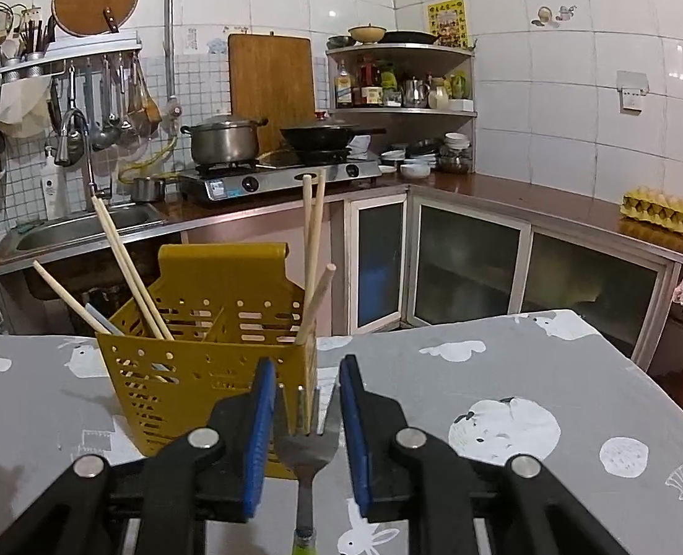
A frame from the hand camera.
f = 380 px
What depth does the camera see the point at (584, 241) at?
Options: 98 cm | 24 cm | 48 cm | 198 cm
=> 98 cm
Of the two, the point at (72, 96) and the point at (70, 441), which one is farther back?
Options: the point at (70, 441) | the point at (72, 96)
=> the point at (72, 96)
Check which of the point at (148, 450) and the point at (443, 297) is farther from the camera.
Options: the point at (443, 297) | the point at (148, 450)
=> the point at (443, 297)
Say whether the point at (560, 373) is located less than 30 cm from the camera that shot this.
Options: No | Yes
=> No
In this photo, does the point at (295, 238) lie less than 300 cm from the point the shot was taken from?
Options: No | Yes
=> Yes
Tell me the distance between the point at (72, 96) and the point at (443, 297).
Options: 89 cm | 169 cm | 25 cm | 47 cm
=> 169 cm
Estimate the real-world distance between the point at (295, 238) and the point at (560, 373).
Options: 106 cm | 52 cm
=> 106 cm
